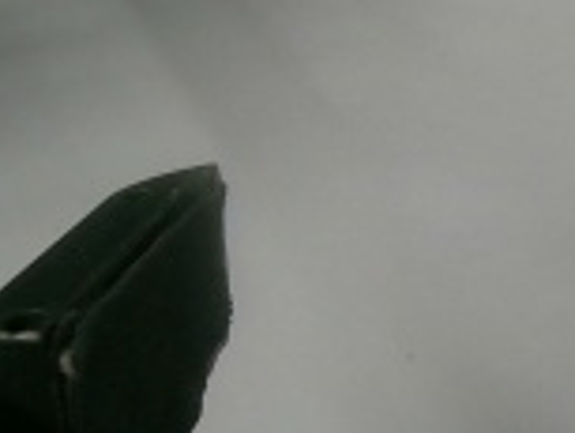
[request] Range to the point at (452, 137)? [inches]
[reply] 10.8
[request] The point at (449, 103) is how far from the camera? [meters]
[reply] 0.284
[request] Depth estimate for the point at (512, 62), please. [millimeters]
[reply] 287
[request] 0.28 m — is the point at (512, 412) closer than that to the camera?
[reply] Yep
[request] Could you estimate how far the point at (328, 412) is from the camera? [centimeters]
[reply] 22.5
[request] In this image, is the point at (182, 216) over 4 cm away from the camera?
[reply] Yep
